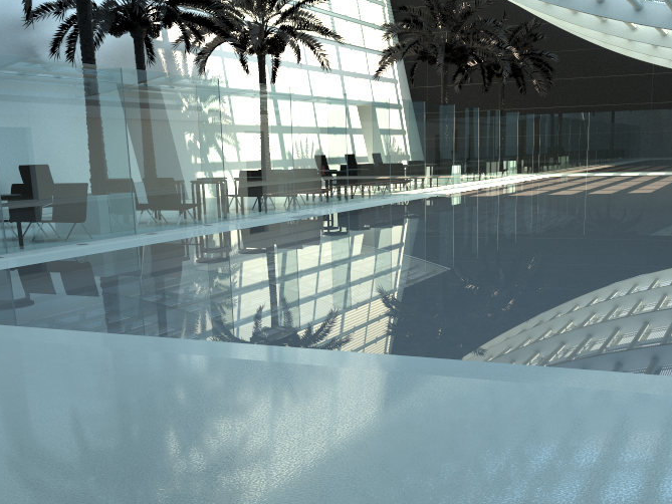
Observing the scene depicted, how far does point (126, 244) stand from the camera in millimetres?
13642

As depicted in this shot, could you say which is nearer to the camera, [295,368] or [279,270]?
[295,368]

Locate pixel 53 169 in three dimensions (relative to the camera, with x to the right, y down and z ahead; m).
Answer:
(-4.14, -1.19, 13.27)

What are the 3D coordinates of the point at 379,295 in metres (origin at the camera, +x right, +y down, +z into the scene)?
(0.40, 0.41, 8.18)

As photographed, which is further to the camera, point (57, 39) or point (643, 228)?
point (57, 39)

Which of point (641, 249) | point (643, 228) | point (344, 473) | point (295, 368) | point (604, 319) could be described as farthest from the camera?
point (643, 228)

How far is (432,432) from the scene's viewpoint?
3952mm

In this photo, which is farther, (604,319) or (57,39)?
(57,39)

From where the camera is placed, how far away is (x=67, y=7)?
2167 centimetres

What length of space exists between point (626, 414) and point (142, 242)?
10.8 m

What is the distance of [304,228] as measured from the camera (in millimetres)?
15829

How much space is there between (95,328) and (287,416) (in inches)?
124

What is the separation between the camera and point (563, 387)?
4662 mm

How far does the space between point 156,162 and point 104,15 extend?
21.6 feet

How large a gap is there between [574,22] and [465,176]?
5925 millimetres

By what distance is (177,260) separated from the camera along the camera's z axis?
11.5 m

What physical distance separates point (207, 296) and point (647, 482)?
18.8ft

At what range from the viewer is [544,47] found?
138ft

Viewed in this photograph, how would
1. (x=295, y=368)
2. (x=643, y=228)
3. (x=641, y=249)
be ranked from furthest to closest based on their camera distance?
1. (x=643, y=228)
2. (x=641, y=249)
3. (x=295, y=368)

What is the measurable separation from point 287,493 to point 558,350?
117 inches

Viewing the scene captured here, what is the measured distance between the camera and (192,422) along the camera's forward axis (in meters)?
4.23

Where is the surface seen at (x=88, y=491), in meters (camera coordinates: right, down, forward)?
(-0.97, 0.93, 3.35)

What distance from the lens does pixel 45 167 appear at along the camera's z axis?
13124 mm
